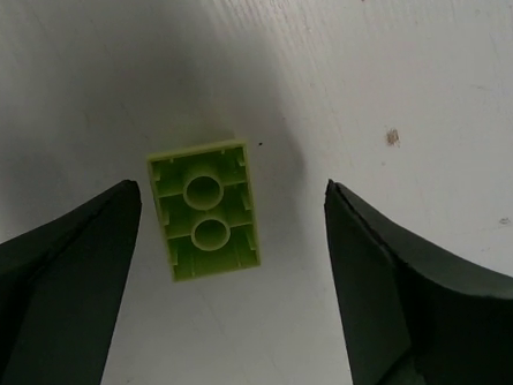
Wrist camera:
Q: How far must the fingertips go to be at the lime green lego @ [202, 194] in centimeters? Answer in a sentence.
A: The lime green lego @ [202, 194] is located 1.0 cm from the end effector's fingertips.
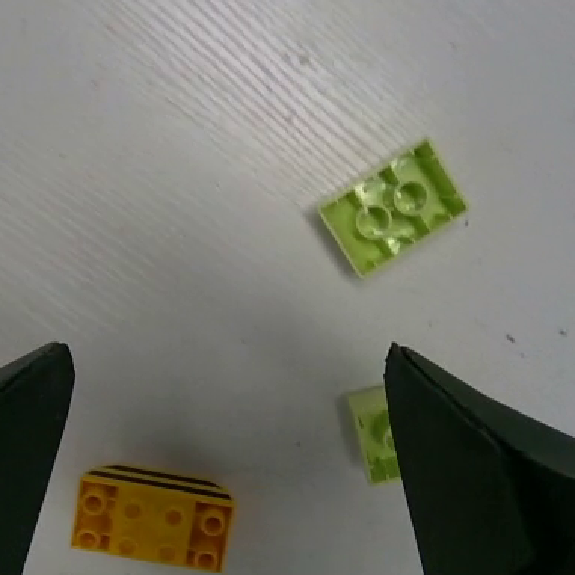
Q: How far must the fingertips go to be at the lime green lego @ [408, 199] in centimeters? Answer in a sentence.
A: The lime green lego @ [408, 199] is located 10.6 cm from the end effector's fingertips.
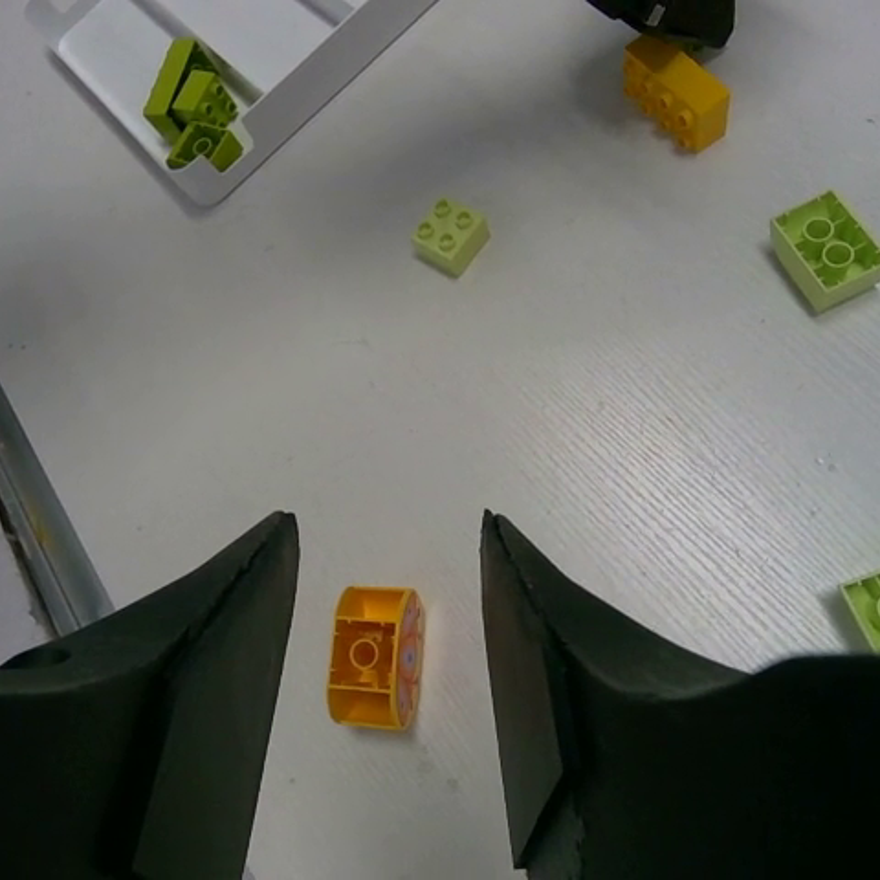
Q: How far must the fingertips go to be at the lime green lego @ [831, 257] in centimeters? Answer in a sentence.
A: The lime green lego @ [831, 257] is located 30.1 cm from the end effector's fingertips.
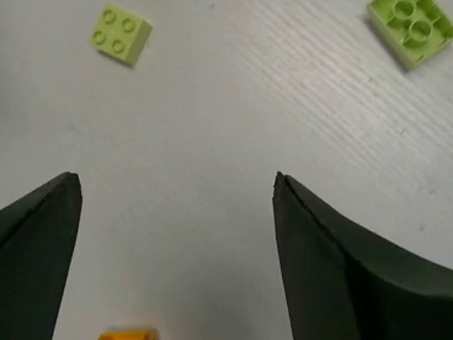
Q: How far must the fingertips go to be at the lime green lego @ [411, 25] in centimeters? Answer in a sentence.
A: The lime green lego @ [411, 25] is located 20.7 cm from the end effector's fingertips.
